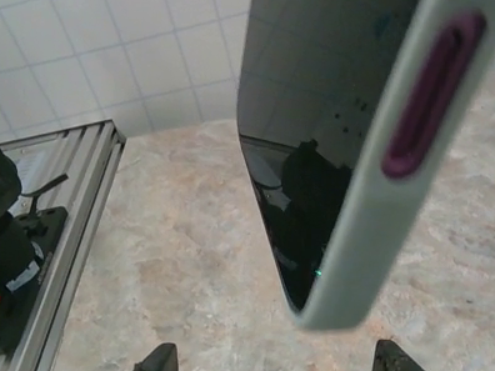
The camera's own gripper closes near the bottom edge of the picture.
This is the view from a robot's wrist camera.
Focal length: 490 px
The up/down offset of the phone from the tool axis, in the end effector's frame, is 67 millimetres up.
The left-right offset of the phone with respect to the end effector is 12 millimetres to the right.
